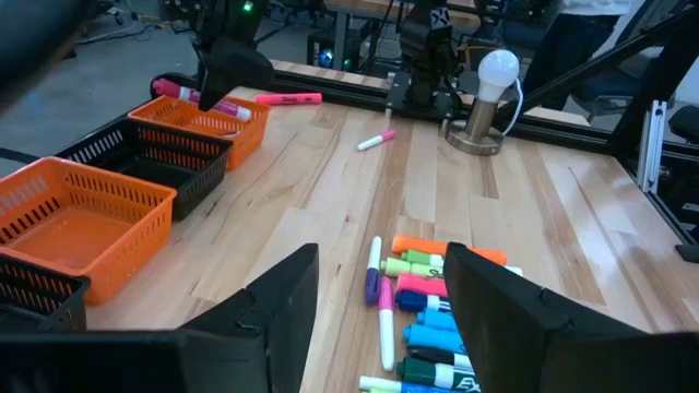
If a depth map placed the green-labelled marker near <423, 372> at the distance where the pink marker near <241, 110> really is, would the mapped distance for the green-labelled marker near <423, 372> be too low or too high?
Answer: Too high
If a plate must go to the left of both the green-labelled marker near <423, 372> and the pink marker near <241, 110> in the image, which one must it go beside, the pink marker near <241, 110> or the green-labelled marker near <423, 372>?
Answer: The pink marker
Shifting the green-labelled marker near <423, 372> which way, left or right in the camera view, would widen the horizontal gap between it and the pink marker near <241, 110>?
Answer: Right
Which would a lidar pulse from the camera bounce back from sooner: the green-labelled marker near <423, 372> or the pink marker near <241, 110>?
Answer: The green-labelled marker
